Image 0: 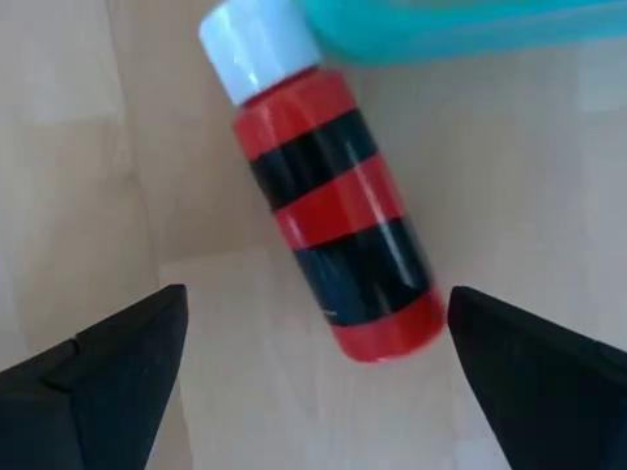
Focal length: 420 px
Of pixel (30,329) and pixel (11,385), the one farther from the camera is pixel (30,329).
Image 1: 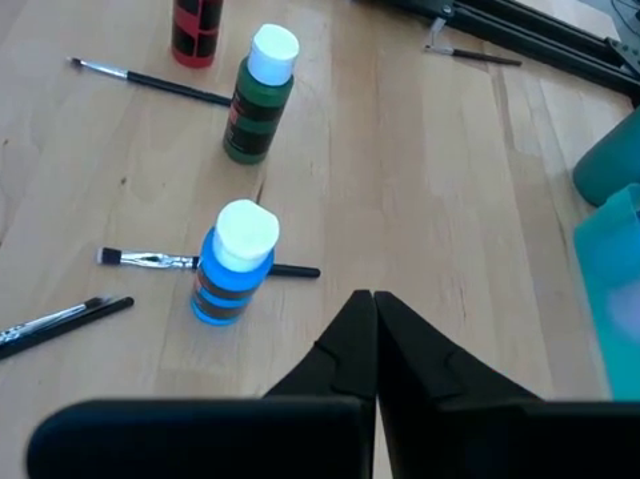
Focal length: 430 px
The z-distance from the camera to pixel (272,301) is 28.0 centimeters.
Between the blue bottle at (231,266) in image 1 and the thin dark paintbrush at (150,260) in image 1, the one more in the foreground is the blue bottle.
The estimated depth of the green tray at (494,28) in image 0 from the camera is 13.2 centimeters.
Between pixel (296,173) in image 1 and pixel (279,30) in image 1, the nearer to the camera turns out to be pixel (279,30) in image 1.
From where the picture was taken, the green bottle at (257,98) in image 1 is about 26.2 centimeters away.
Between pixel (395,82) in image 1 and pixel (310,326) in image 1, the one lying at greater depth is pixel (395,82) in image 1.
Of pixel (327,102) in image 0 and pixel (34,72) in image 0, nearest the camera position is pixel (327,102) in image 0.
